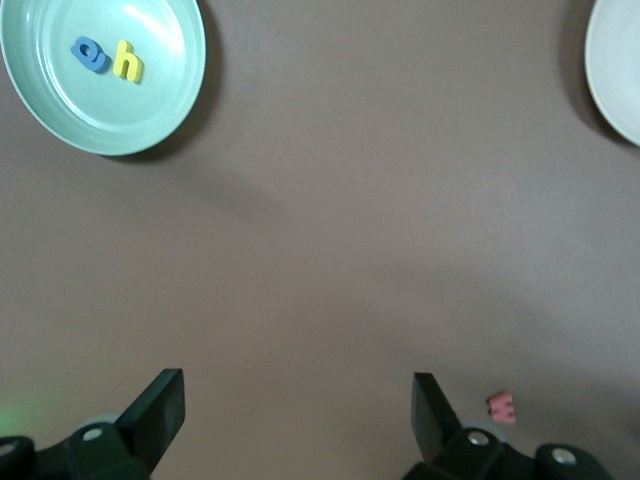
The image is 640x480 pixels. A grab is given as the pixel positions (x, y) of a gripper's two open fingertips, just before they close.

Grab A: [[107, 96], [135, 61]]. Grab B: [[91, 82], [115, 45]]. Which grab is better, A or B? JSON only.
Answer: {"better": "B", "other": "misses"}

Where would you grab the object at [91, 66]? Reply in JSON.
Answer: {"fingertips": [[80, 71], [108, 38]]}

